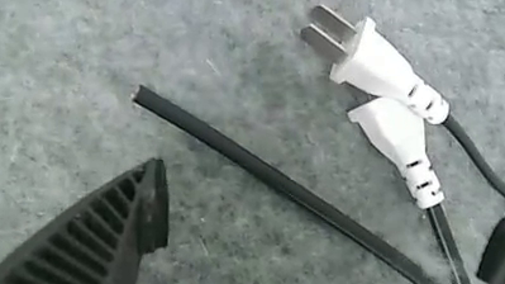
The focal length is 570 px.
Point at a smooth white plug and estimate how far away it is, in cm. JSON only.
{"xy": [395, 129], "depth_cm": 17.1}
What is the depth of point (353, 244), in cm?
16.6
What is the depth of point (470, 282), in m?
0.174
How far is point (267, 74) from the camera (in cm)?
17.6
